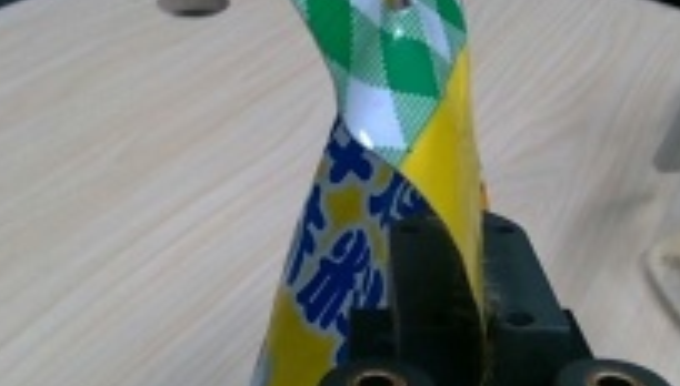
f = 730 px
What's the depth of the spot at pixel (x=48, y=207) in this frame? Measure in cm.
About 35.1 centimetres.

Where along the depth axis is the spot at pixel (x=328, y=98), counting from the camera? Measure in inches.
About 17.2 inches.

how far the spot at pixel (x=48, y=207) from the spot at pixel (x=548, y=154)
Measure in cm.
About 26.4 centimetres.

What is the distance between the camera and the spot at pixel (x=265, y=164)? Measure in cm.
About 38.5 centimetres.

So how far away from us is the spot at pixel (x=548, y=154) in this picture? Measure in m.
About 0.407 metres.

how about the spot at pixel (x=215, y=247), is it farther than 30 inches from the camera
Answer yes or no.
No.

